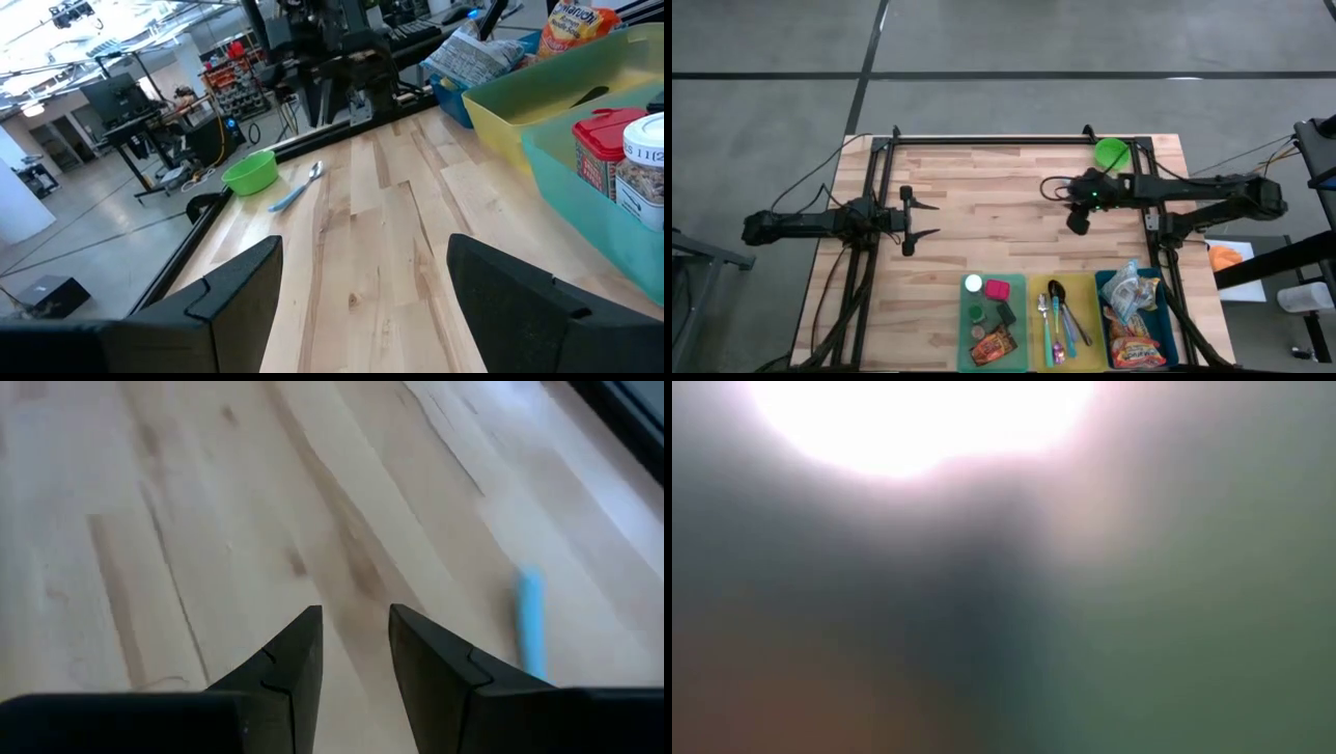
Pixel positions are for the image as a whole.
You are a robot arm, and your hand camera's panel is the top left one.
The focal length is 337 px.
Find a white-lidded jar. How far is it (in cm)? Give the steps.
Location: (645, 166)
Edges: (639, 118), (639, 220)
Size in pixels = 220 - 118 = 102 px
Physical size ≈ 6.0 cm
Distance from the camera = focal length × physical size / size in pixels = 337 × 6.0 / 102 = 19.8 cm
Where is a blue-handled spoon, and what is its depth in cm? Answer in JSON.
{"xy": [296, 192], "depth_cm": 59.2}
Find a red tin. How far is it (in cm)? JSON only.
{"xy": [604, 145], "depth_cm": 23.6}
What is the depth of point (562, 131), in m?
0.317
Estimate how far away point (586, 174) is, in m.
0.275
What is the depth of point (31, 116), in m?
4.631
